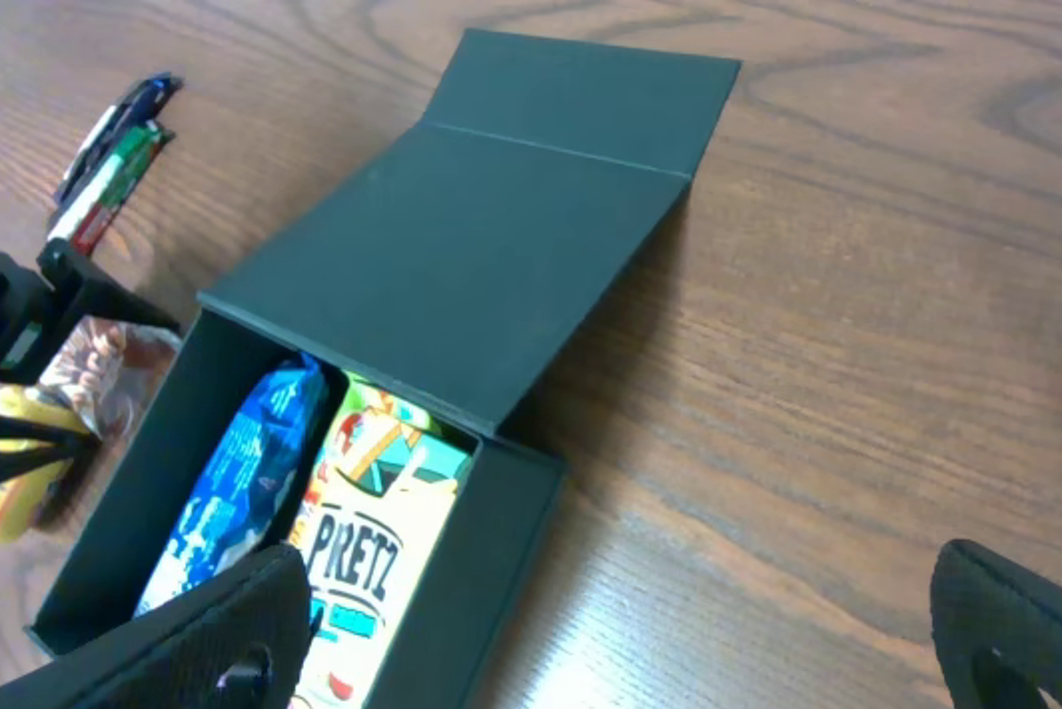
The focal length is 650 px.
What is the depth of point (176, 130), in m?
0.529
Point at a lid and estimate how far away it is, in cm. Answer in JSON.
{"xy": [432, 280], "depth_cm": 32.1}
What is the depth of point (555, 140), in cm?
39.1
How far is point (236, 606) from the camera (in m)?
0.077
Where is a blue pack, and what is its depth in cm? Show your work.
Pixel: (246, 478)
Endpoints: (202, 474), (274, 514)
Apparent size = sqrt((274 - 202)^2 + (514 - 474)^2) = 82 px
Actual size: about 4.3 cm
Distance = focal length * actual size / apparent size = 650 * 4.3 / 82 = 34.1 cm
